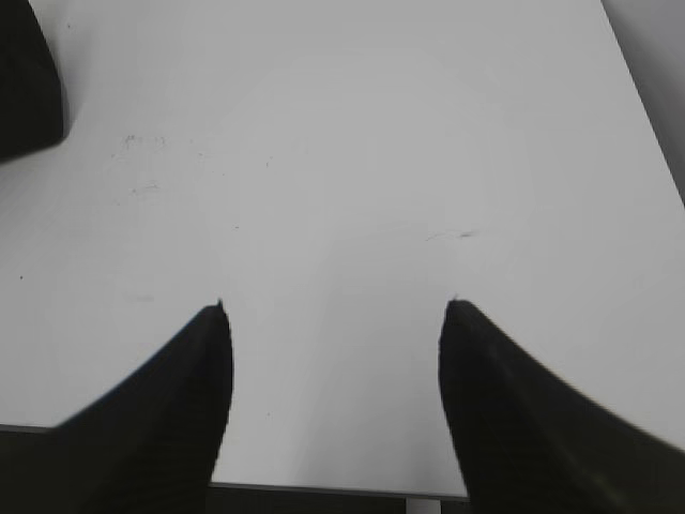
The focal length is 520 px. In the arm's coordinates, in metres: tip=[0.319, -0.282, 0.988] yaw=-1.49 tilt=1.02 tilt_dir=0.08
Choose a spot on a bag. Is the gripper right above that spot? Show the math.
Bag: at (27, 80)
Going straight down, the gripper lands at: (333, 493)
Offset right in the picture ≈ -0.228 m
Offset up in the picture ≈ 0.275 m
Picture right, in the arm's axes = (cos(yaw), sin(yaw)) = (cos(-1.49), sin(-1.49)) = (0.081, -0.997)
Picture up, in the arm's axes = (-sin(yaw), cos(yaw)) = (0.997, 0.081)
Move = offset right · picture right + offset up · picture up = -0.228 · (0.081, -0.997) + 0.275 · (0.997, 0.081) = (0.256, 0.250) m
Goal = tip + move = (0.319, -0.282) + (0.256, 0.250) = (0.575, -0.032) m
Distance to move = √(0.256² + 0.250²) = 0.358 m
Lined up (within 0.02 m)? 0.358 ≥ 0.02, so no
